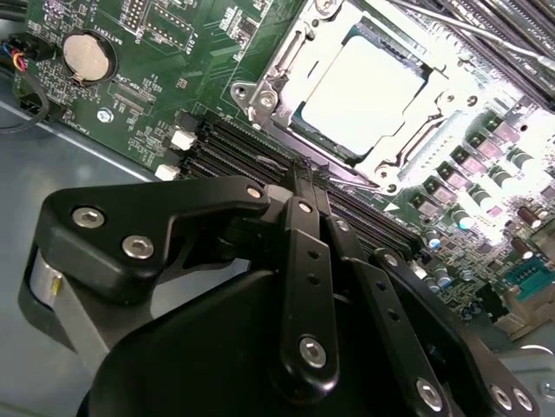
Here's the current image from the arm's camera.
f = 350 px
Question: Which is the more distant of the spot at pixel <375, 214> and the spot at pixel <490, 69>?
(A) the spot at pixel <490, 69>
(B) the spot at pixel <375, 214>
Answer: B

Question: How far back from the lens is the spot at pixel <481, 18>?
(A) 210 mm
(B) 142 mm
Answer: B

Question: Estimate how far from the lens the spot at pixel <452, 381> is.
(A) 16 mm
(B) 49 mm
(C) 85 mm
(D) 28 mm
Answer: C

Question: What distance separates the spot at pixel <295, 169> from the spot at pixel <452, 381>?
(A) 54 mm
(B) 95 mm
Answer: B

